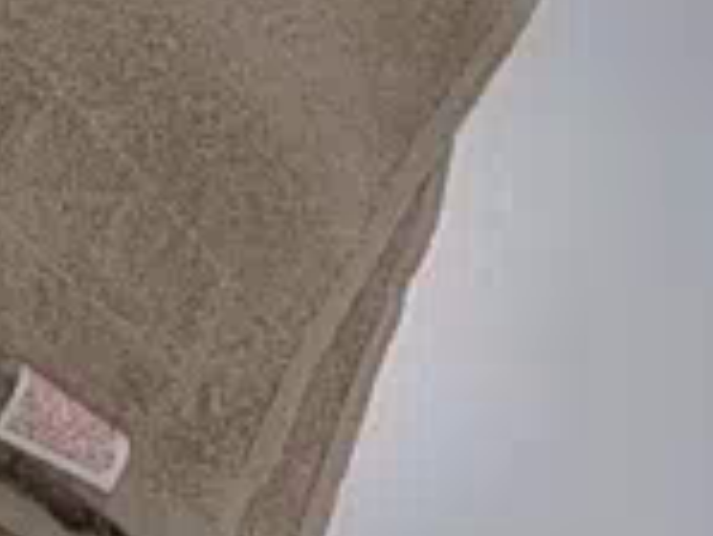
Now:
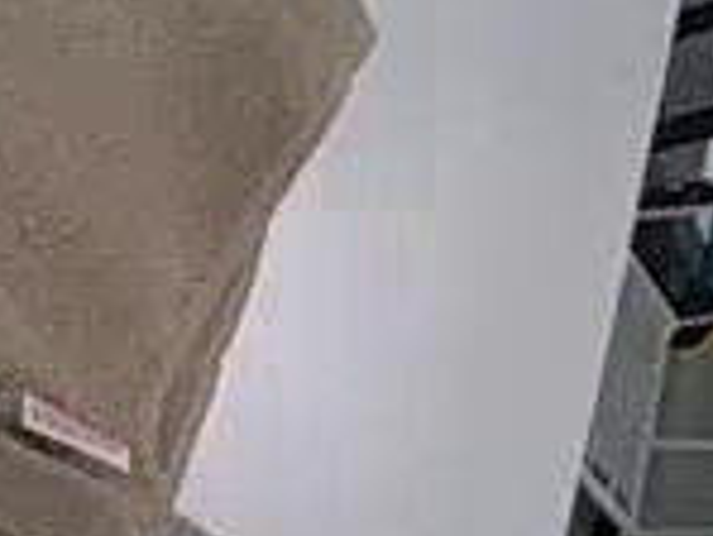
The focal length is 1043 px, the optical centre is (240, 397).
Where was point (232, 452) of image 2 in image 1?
[435, 424]
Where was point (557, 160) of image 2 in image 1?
out of view
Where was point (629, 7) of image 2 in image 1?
out of view
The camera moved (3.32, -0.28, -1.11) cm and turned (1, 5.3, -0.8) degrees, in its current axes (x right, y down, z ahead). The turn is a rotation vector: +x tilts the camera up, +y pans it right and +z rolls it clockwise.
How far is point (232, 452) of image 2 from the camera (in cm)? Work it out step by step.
In image 1: (435, 424)
Lens distortion: small
Corrected for the turn = (435, 424) rotated by (-1, -5.3, 0.8) degrees = (336, 444)
Parallax in x = 336 - 232 = 104 px
Pixels from centre = 336 - 240 = 96 px
Depth = (focal length * move right - pixels from centre * move ahead) / parallax = (1043 * 3.32 - 96 * (-1.11)) / 104 = (3462.76 - (-106.56)) / 104 = 3569.32 / 104 = 34.3 cm
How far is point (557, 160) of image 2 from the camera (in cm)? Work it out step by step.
In image 1: out of view, so can't triangulate
Depth ~ 51.6 cm
